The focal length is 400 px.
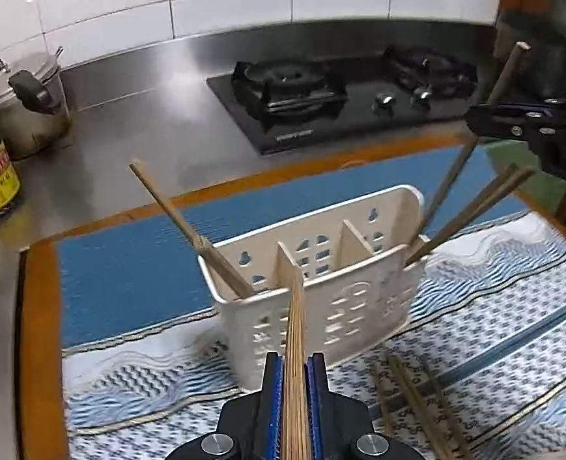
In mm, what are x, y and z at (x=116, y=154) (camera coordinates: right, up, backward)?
(-324, 151, -728)

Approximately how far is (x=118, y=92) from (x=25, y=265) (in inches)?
23.21

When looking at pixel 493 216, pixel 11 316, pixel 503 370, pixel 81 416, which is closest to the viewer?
pixel 81 416

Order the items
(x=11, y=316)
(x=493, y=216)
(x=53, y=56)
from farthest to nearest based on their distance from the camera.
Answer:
(x=53, y=56) > (x=493, y=216) > (x=11, y=316)

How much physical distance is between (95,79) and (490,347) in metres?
1.002

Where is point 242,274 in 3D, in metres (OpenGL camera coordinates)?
(-0.033, -0.036, -0.325)

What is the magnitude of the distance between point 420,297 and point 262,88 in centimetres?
58.3

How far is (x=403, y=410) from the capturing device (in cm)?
33.7

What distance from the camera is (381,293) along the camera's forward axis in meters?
0.324

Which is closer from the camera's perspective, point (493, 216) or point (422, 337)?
point (422, 337)

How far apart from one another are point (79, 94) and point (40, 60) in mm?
192

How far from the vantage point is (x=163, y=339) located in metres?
0.399

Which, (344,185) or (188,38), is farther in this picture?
(188,38)

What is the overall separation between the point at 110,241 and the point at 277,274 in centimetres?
27.0

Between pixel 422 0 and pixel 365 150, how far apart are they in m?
0.806

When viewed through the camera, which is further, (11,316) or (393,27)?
(393,27)

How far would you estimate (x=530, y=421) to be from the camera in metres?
0.312

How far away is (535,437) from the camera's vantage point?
29.9cm

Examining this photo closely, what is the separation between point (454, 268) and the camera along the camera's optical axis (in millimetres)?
459

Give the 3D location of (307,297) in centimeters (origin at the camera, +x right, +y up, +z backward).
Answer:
(1.7, -4.7, -27.9)

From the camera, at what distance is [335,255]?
365 mm

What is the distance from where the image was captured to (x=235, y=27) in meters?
0.975

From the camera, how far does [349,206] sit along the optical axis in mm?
336
